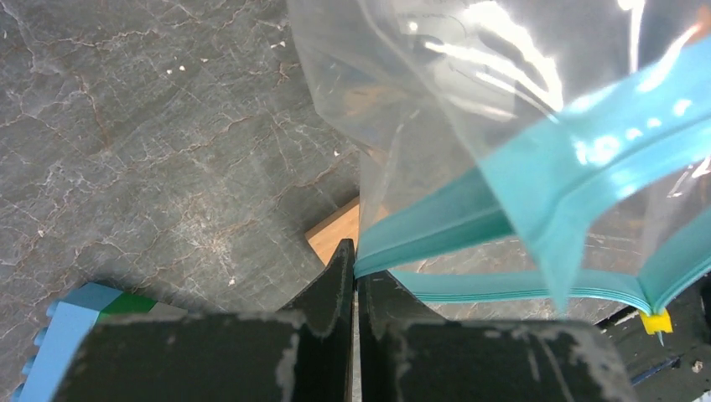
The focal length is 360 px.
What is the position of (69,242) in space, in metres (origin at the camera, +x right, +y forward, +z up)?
(-0.167, 0.205, -0.023)

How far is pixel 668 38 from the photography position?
27.0 centimetres

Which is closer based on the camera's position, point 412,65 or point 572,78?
point 412,65

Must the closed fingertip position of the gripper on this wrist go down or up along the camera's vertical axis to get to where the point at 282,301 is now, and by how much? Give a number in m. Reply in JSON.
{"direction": "down", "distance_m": 0.047}

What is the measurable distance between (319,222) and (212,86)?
10.5cm

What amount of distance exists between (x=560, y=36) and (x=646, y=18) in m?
0.074

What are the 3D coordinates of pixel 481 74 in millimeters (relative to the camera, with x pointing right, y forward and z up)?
(83, 248, 88)

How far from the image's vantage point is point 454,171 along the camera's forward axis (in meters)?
0.249

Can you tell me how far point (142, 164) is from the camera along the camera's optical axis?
0.210 m

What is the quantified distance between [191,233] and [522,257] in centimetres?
23.7

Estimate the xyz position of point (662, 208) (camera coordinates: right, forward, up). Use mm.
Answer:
(248, 295, -5)

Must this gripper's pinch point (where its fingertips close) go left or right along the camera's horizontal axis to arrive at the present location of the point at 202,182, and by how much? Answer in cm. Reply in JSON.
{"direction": "left", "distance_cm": 9.4}

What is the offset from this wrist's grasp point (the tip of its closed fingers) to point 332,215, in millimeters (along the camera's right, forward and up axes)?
(-16, 75, 10)

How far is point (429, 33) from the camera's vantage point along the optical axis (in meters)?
0.240

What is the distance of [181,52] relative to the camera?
21.0 cm

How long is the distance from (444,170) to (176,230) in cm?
17.6

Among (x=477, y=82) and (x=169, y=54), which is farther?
(x=477, y=82)

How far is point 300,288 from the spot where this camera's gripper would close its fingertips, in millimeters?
106

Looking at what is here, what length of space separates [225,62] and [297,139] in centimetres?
6.2

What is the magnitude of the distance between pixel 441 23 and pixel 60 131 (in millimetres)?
238

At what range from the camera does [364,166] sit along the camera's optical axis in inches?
9.60

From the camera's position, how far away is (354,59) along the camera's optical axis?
0.765 feet

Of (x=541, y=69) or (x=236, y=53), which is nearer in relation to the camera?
(x=236, y=53)

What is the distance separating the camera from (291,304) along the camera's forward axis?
0.087 meters

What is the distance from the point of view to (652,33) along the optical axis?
26.9 centimetres
